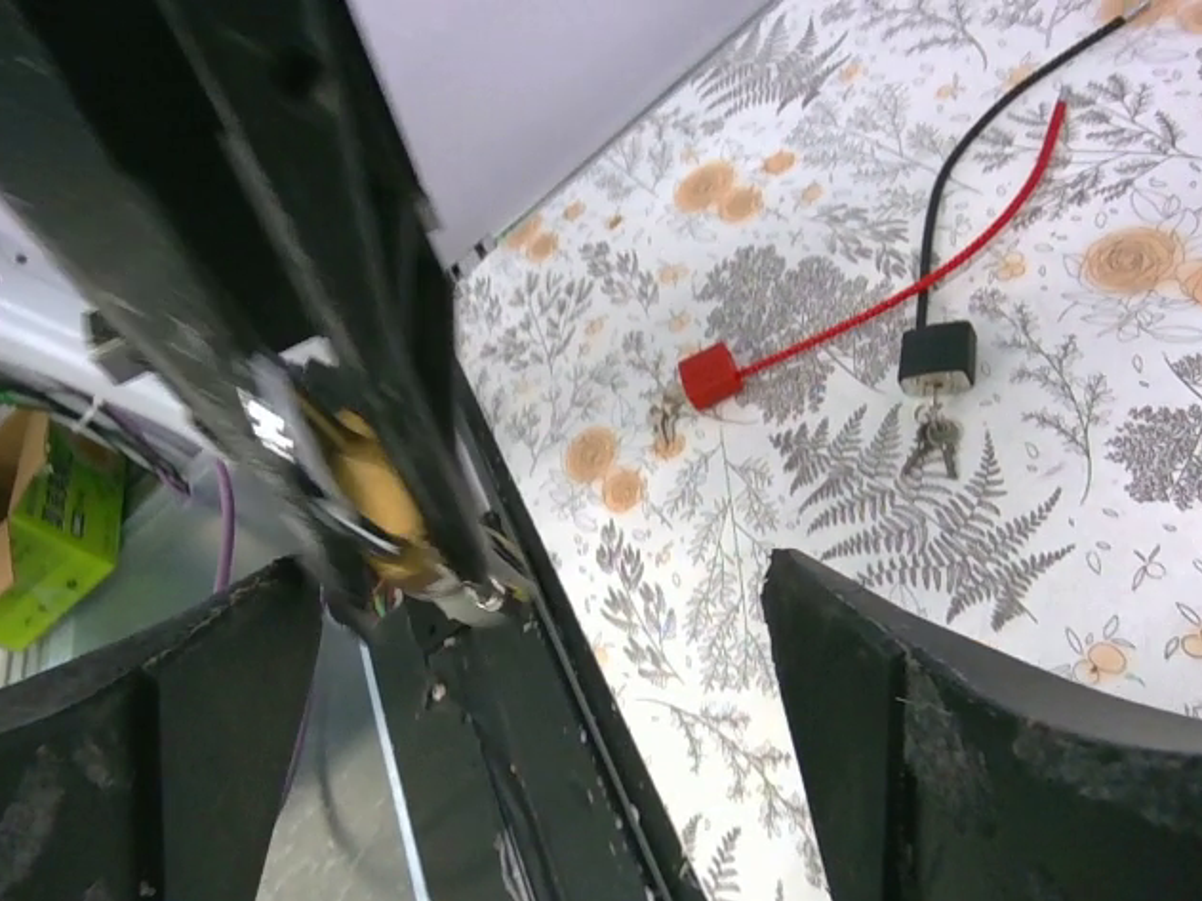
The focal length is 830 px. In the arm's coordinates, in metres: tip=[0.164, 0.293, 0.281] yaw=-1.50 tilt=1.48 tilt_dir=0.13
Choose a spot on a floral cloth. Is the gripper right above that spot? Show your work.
Floral cloth: pixel (1122, 547)
Where the gripper would land: (540, 567)
Offset right in the picture ≈ 0.110 m
Offset up in the picture ≈ 0.093 m
Picture right, in the arm's axes = (cos(yaw), sin(yaw)) = (cos(-1.50), sin(-1.50)) = (0.071, -0.997)
Picture up, in the arm's axes = (-sin(yaw), cos(yaw)) = (0.997, 0.071)
Move = offset right * picture right + offset up * picture up = 0.110 * (0.071, -0.997) + 0.093 * (0.997, 0.071) = (0.101, -0.103) m
New position = tip + move = (0.164, 0.293) + (0.101, -0.103) = (0.265, 0.190) m
Length of the move = sqrt(0.101^2 + (-0.103)^2) = 0.144 m
Lined up (within 0.02 m)? 0.144 >= 0.02, so no
